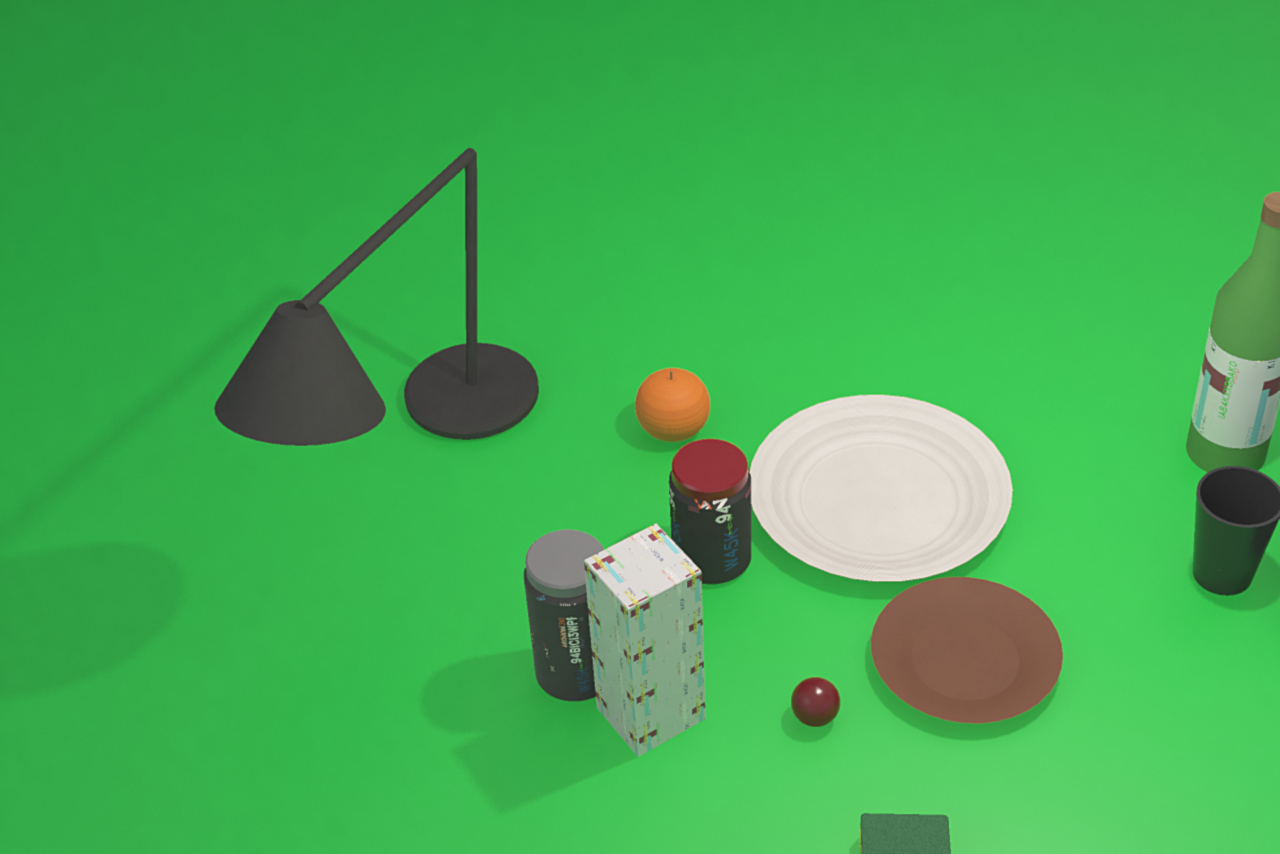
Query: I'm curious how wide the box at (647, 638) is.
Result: about 9 cm
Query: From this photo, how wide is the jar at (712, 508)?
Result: about 7 cm
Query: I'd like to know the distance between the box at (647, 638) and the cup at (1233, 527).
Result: about 53 cm
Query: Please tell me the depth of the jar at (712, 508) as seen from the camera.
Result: about 176 cm
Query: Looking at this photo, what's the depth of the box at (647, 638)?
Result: about 160 cm
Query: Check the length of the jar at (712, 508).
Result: about 14 cm
